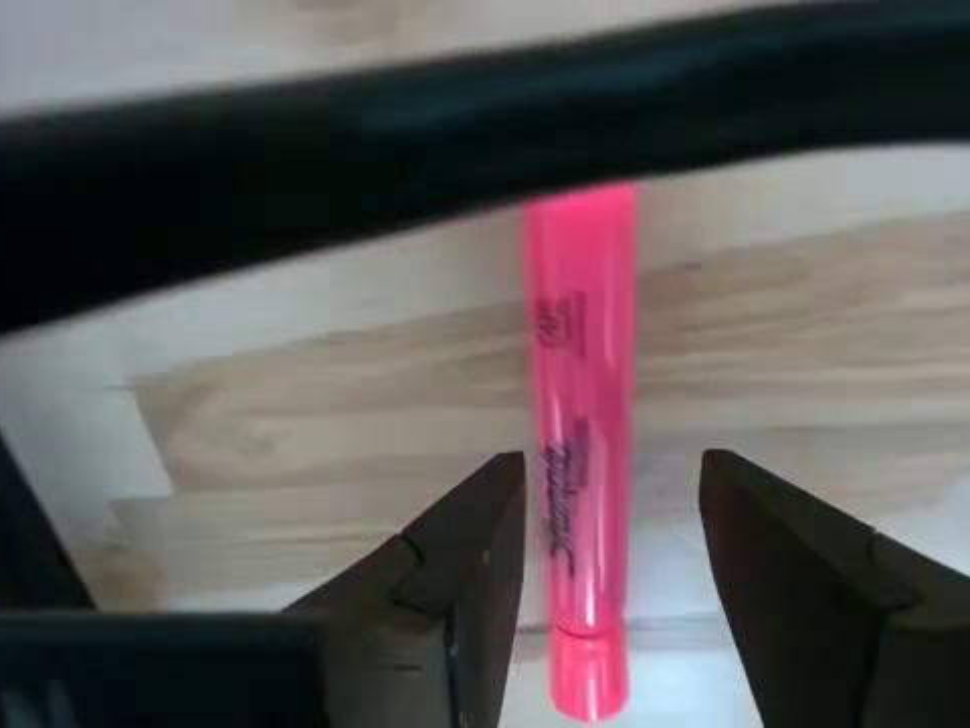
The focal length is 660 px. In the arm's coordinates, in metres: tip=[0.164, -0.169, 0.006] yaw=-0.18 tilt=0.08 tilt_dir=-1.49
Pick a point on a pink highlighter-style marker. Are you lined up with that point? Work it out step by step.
Pink highlighter-style marker: pixel (576, 486)
Where the gripper would land: (616, 463)
Error right in the picture: about -0.006 m
Error up in the picture: about -0.004 m
Picture right, in the arm's axes = (cos(yaw), sin(yaw)) = (cos(-0.18), sin(-0.18)) = (0.984, -0.179)
Picture up, in the arm's axes = (-sin(yaw), cos(yaw)) = (0.179, 0.984)
Move = error right * picture right + error up * picture up = -0.006 * (0.984, -0.179) + (-0.004) * (0.179, 0.984) = (-0.007, -0.003) m
Goal = tip + move = (0.164, -0.169) + (-0.007, -0.003) = (0.157, -0.172) m
Length of the move = sqrt((-0.007)^2 + (-0.003)^2) = 0.008 m
Lined up (within 0.02 m)? 0.008 < 0.02, so yes
